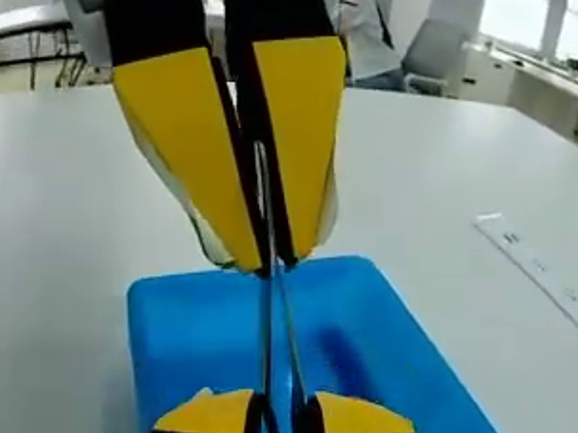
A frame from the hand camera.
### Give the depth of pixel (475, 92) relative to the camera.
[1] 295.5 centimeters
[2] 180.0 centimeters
1

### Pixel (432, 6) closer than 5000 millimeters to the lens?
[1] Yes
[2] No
1

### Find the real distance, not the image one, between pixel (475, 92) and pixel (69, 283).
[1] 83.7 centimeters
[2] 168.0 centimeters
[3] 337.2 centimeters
3

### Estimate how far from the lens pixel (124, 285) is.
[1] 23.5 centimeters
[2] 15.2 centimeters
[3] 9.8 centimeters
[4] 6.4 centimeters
1

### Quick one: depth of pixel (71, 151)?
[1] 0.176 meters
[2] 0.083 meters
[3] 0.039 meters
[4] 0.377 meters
4

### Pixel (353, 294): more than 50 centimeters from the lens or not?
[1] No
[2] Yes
1

